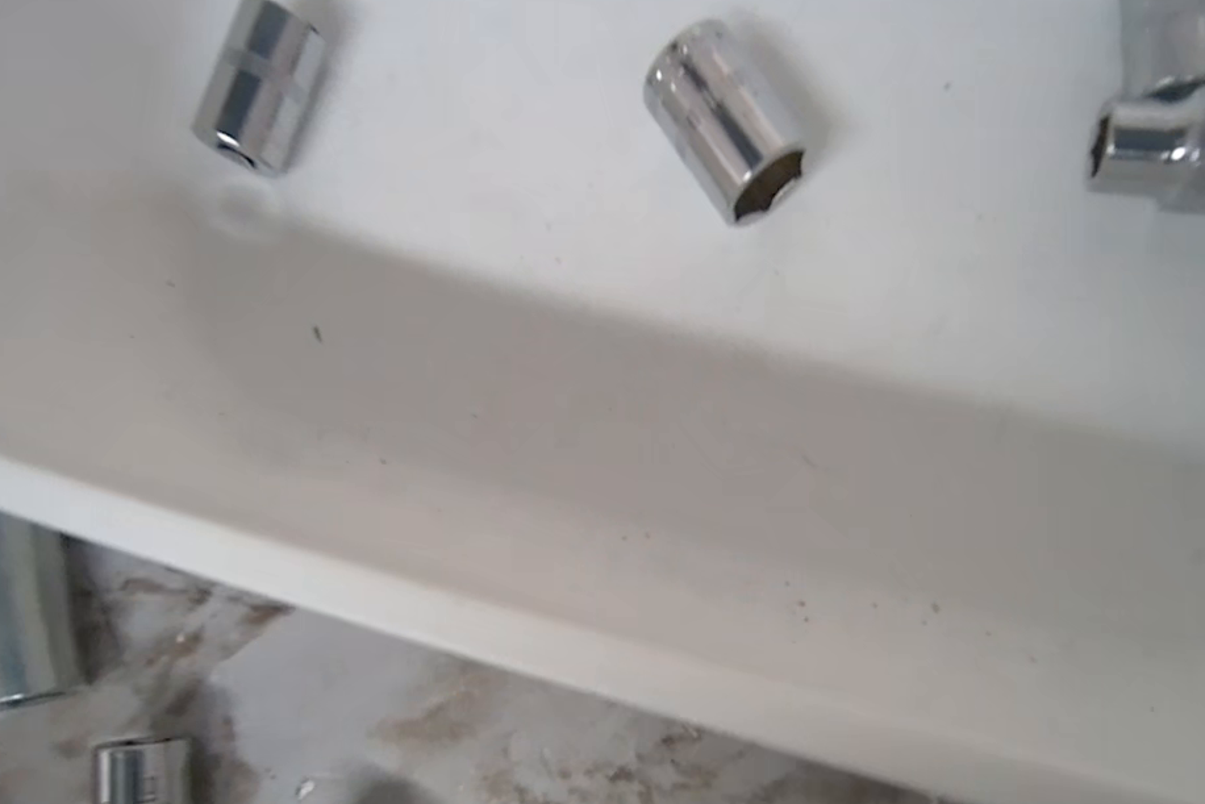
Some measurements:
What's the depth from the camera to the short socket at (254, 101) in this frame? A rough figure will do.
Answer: roughly 16 centimeters
